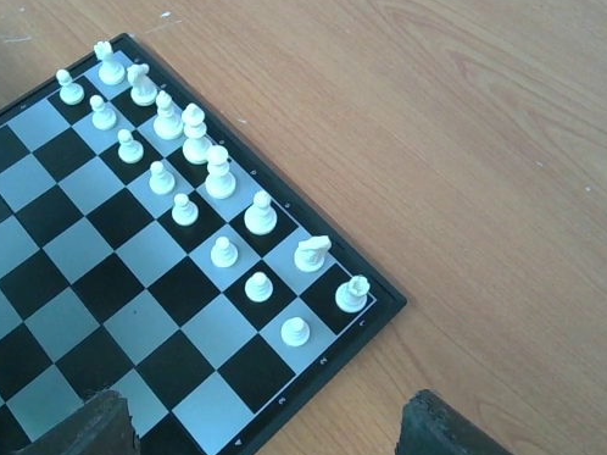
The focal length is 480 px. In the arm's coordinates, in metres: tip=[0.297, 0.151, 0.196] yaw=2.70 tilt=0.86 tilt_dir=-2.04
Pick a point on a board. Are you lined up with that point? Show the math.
Board: at (95, 295)
Going straight down, the gripper lands at: (255, 439)
Offset right in the picture ≈ -0.095 m
Offset up in the picture ≈ 0.077 m
Picture right, in the arm's axes = (cos(yaw), sin(yaw)) = (cos(2.70), sin(2.70)) = (-0.904, 0.427)
Picture up, in the arm's axes = (-sin(yaw), cos(yaw)) = (-0.427, -0.904)
Move = offset right × picture right + offset up × picture up = -0.095 × (-0.904, 0.427) + 0.077 × (-0.427, -0.904) = (0.053, -0.110) m
Target = tip + move = (0.297, 0.151) + (0.053, -0.110) = (0.350, 0.041) m
Distance to move = √(0.053² + (-0.110)²) = 0.122 m
Lined up (within 0.02 m)? 0.122 ≥ 0.02, so no
